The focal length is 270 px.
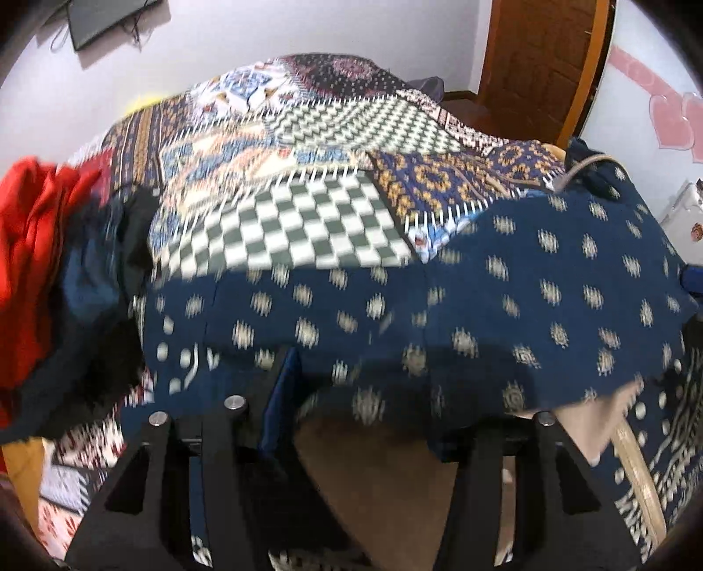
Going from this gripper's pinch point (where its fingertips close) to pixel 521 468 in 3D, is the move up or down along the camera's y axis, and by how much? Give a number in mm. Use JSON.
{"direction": "down", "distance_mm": 19}

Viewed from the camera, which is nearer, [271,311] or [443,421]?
[443,421]

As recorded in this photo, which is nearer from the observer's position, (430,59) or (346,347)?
(346,347)

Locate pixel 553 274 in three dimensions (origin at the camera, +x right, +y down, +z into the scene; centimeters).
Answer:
(9.4, -0.4, 10.0)

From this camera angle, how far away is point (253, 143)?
306 mm

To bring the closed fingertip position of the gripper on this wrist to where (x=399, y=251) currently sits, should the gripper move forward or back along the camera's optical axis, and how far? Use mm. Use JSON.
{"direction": "forward", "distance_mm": 70}

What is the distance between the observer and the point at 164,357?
0.417ft

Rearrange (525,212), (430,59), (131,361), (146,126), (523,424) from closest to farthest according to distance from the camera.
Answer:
1. (523,424)
2. (525,212)
3. (131,361)
4. (146,126)
5. (430,59)

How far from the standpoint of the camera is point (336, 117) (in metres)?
0.35

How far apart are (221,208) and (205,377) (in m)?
0.13

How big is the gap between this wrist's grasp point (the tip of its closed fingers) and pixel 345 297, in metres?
0.03

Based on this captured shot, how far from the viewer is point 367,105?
38.7 centimetres

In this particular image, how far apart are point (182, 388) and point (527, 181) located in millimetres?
359

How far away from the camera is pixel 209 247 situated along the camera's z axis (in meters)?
0.18

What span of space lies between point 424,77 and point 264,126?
160.1 centimetres

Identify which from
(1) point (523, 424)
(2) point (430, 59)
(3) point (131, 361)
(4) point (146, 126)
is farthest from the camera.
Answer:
(2) point (430, 59)

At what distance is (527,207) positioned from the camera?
0.12 m

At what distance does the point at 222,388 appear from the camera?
11.5 centimetres

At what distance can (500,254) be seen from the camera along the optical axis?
114mm

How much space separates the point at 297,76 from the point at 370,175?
0.34 metres

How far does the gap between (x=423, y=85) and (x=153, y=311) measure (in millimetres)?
1513

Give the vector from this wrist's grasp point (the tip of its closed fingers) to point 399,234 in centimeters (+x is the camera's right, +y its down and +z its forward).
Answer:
(3.7, -7.3, 7.7)

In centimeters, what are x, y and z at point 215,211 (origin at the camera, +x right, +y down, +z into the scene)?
(-10.8, -5.7, 18.9)

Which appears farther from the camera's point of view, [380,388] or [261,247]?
[261,247]

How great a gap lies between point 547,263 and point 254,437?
0.449ft

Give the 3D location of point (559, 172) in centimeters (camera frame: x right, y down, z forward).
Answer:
(24.4, -13.2, 22.8)

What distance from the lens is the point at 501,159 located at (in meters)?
0.30
